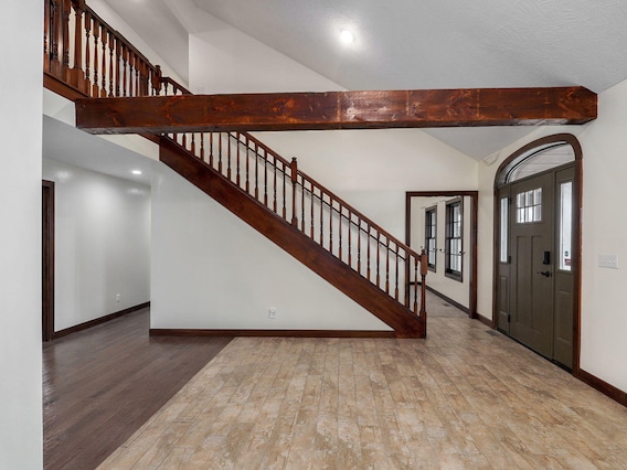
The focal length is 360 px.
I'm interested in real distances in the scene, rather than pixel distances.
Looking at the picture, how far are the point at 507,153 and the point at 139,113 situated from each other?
439cm

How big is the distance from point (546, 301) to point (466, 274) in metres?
2.52

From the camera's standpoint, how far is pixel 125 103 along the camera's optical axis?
3.22 m

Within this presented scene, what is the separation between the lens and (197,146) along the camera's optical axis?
5.43 meters

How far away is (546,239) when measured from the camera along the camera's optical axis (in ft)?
13.1

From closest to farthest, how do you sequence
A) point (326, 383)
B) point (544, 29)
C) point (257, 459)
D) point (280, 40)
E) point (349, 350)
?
1. point (257, 459)
2. point (544, 29)
3. point (326, 383)
4. point (349, 350)
5. point (280, 40)

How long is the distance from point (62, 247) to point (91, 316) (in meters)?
1.14

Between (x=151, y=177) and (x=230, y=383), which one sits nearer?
(x=230, y=383)

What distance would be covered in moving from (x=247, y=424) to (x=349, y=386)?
100 cm

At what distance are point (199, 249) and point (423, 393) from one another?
3.34 m

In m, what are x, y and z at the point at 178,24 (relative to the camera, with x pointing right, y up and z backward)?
(-2.19, 3.43, -5.93)

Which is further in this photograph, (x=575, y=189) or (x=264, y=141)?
(x=264, y=141)

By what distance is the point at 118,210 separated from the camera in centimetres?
607

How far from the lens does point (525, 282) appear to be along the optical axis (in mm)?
4394

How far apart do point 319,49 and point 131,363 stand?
474 cm

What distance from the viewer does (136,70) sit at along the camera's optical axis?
166 inches

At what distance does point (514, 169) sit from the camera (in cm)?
480

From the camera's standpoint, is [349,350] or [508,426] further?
[349,350]

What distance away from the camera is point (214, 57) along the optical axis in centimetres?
636

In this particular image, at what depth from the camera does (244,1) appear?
532 cm

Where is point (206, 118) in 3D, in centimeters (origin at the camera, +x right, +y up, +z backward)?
(-92, 101, -315)

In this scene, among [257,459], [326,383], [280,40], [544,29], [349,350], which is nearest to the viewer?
[257,459]

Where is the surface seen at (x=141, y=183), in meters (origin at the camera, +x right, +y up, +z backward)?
(-3.13, 0.94, -6.68)
